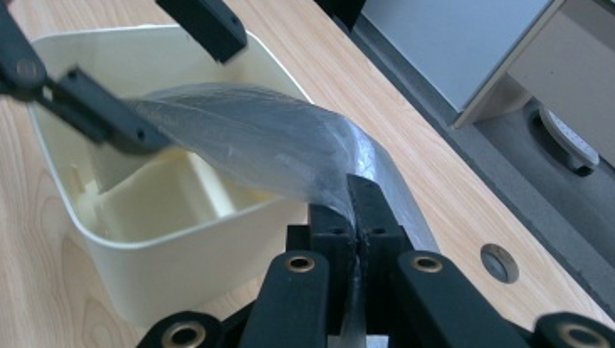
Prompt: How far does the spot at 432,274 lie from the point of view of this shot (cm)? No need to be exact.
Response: Estimated at 6 centimetres.

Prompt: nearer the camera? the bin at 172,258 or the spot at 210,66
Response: The closer one is the bin at 172,258.

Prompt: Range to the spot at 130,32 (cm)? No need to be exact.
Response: That's 24 centimetres.

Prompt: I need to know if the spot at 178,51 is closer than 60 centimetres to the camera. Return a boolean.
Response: True

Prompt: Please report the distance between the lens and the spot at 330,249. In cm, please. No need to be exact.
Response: 8 centimetres from the camera.

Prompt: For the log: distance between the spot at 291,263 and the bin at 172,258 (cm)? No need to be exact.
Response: The distance is about 13 centimetres.

